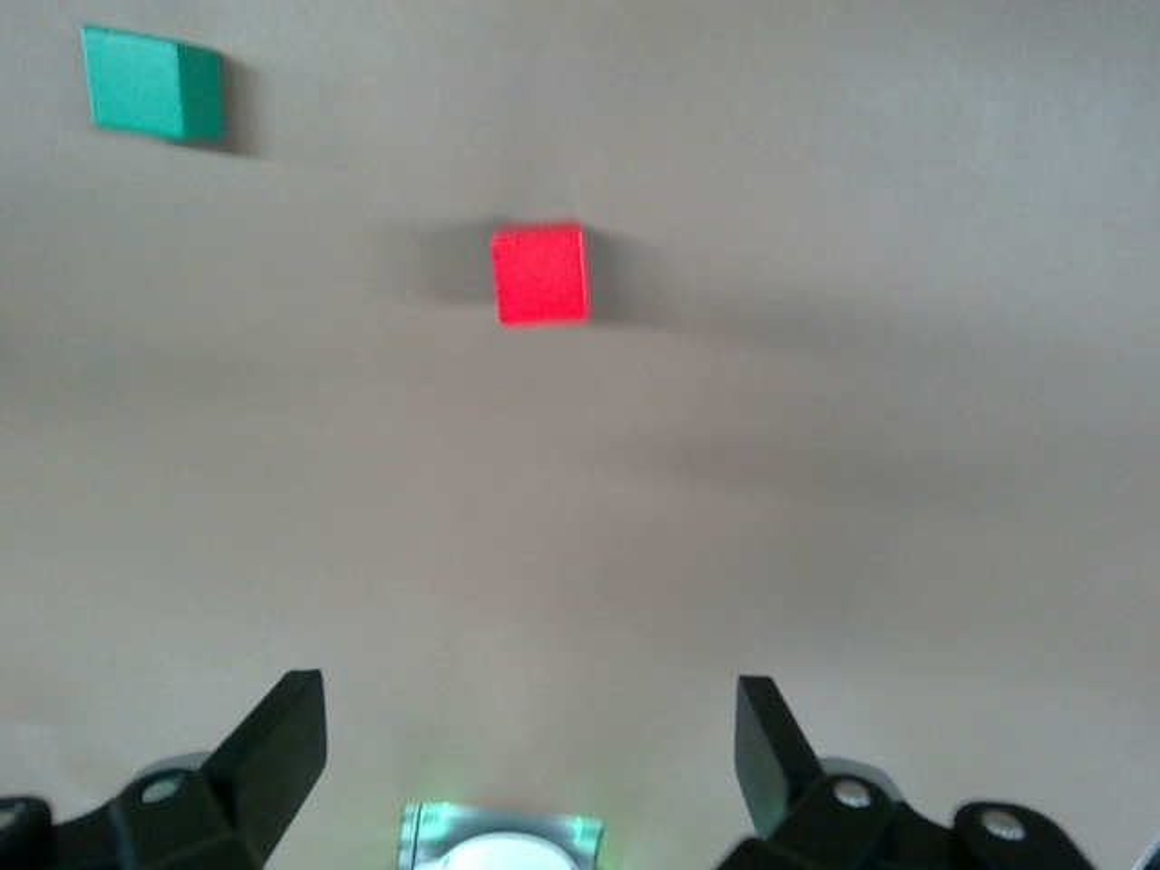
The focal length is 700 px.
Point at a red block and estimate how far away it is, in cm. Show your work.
Location: (541, 281)
Endpoints: (496, 278), (584, 270)
Span in the image = sqrt((584 - 496)^2 + (278 - 270)^2) = 88 px
Real span: about 5.3 cm
Distance = focal length * real span / span in the image = 700 * 5.3 / 88 = 42.2 cm
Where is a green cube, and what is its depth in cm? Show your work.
Location: (154, 86)
Endpoints: (144, 132), (160, 39)
Span in the image = sqrt((160 - 144)^2 + (132 - 39)^2) = 94 px
Real span: about 4.8 cm
Distance = focal length * real span / span in the image = 700 * 4.8 / 94 = 35.7 cm
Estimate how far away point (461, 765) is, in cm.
64.1
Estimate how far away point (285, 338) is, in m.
0.480
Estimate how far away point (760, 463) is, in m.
0.530
